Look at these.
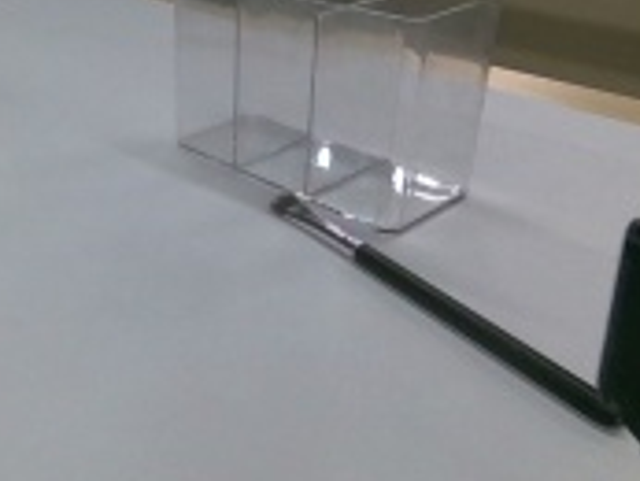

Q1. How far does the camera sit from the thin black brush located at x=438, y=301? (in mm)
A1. 277 millimetres

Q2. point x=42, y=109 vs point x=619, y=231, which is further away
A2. Point x=42, y=109

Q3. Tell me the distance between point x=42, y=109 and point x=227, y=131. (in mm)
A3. 124 millimetres

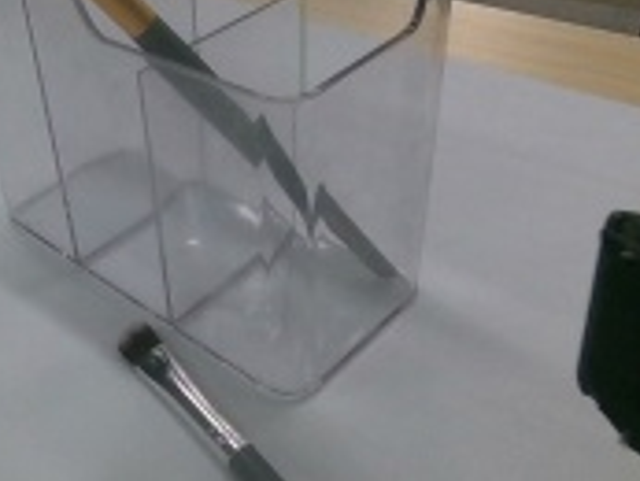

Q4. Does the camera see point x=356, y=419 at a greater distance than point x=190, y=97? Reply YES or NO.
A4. YES

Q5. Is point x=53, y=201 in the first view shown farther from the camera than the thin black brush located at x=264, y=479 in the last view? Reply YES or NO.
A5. YES

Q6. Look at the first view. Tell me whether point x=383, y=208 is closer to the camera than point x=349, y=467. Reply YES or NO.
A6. NO

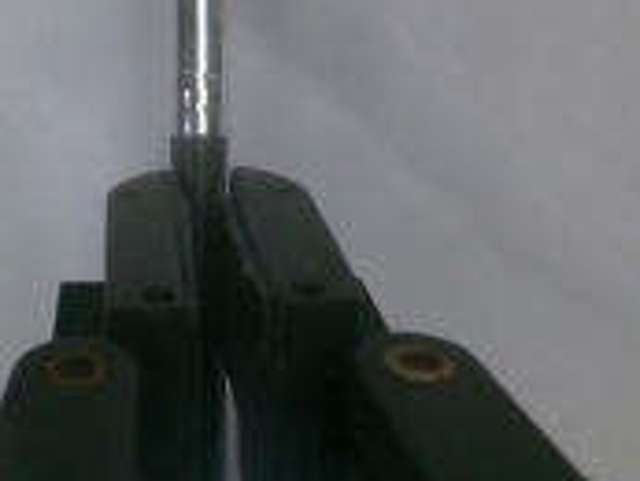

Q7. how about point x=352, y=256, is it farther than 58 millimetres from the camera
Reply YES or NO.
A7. YES

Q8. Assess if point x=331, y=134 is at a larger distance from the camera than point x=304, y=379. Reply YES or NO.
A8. YES

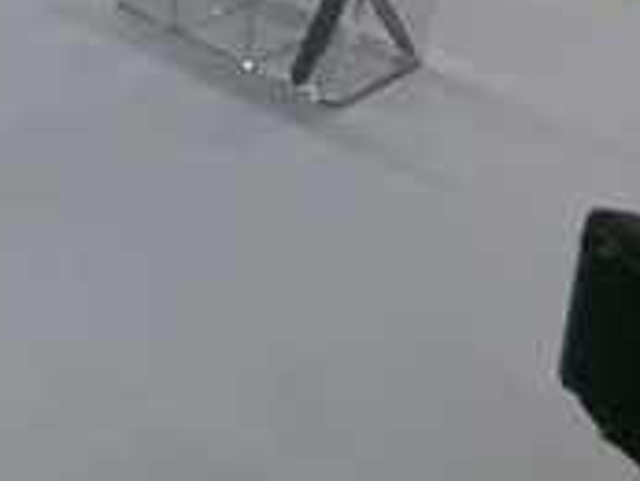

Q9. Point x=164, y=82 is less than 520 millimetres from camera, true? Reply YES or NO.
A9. YES

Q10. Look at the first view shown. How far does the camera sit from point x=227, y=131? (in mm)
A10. 358 millimetres

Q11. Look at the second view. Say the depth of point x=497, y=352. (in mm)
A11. 219 millimetres

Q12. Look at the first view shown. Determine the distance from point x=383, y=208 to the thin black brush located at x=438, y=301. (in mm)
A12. 54 millimetres

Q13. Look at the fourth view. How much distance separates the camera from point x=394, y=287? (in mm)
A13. 222 millimetres

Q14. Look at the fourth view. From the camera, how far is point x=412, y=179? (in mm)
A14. 262 millimetres

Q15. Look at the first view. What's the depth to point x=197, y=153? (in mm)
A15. 376 millimetres

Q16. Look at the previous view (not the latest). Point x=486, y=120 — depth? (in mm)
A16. 137 millimetres

